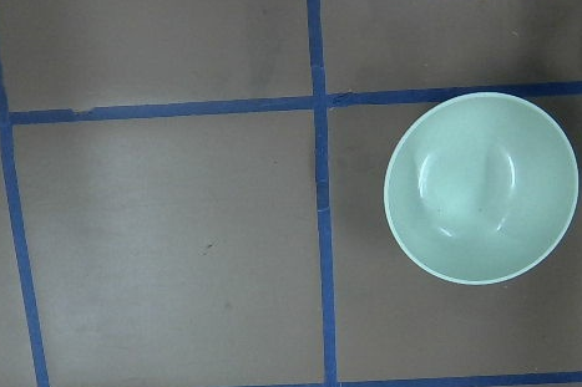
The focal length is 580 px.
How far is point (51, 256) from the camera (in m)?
0.47
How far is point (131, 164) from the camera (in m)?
0.45
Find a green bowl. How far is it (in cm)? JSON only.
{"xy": [480, 194], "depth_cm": 45.2}
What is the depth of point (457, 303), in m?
0.48
